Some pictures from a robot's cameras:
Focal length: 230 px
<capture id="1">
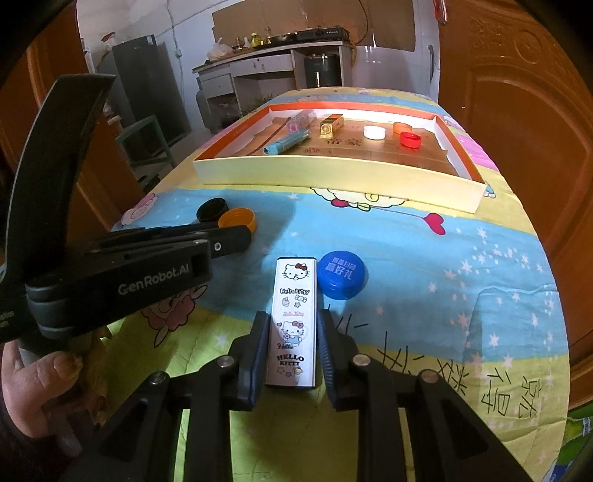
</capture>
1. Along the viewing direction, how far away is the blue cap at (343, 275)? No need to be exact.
approximately 129 mm
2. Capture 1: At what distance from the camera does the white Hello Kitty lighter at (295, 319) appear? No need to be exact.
approximately 118 mm
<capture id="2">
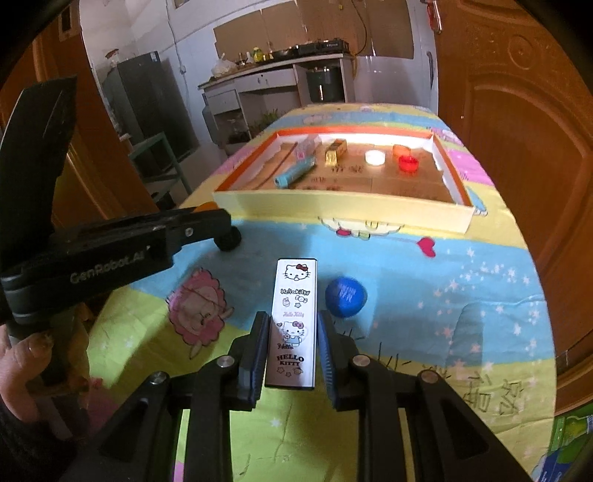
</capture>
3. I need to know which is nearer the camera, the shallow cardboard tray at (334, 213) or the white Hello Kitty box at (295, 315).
the white Hello Kitty box
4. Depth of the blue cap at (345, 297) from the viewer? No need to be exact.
approximately 161 mm
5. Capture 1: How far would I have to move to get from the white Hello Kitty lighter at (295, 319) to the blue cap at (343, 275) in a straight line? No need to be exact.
approximately 37 mm
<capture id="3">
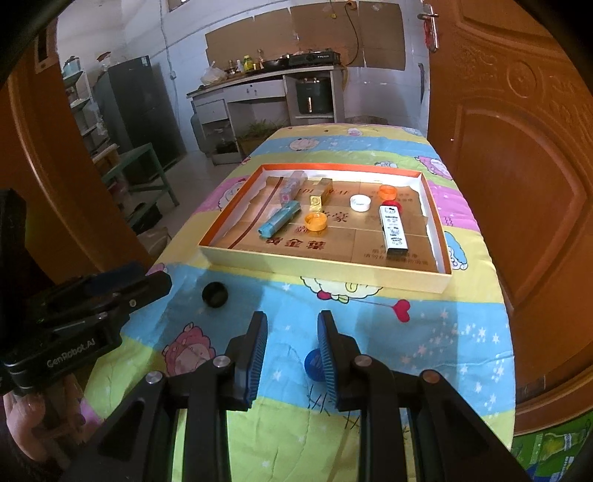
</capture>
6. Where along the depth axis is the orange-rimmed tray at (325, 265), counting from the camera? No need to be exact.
approximately 229 mm
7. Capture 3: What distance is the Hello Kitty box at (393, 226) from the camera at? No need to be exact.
approximately 260 mm
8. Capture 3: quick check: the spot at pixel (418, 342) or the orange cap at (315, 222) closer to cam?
the spot at pixel (418, 342)
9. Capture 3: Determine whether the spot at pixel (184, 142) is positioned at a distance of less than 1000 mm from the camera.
no
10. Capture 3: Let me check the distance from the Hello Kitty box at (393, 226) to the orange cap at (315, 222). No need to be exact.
approximately 103 mm
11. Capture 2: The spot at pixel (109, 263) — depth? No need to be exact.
approximately 62 mm
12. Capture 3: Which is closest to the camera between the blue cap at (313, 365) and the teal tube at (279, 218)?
the blue cap
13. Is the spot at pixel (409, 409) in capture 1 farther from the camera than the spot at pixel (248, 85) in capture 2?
no
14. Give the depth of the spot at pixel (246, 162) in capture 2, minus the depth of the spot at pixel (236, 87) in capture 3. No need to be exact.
-949 mm
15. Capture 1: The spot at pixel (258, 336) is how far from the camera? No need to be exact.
approximately 95 mm
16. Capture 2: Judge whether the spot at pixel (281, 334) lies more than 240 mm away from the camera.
no
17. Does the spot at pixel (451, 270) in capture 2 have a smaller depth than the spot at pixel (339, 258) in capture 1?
no
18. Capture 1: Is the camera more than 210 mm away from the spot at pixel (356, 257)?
no
